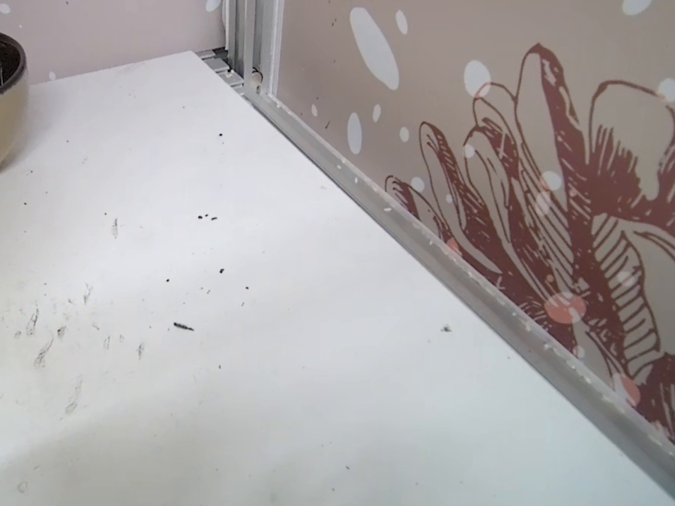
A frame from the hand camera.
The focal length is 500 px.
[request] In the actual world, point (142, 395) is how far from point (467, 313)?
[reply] approx. 16.5 centimetres
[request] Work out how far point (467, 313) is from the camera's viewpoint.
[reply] approx. 27.7 centimetres
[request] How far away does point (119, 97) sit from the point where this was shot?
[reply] approx. 37.5 centimetres
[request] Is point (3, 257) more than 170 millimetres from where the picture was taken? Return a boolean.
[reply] true
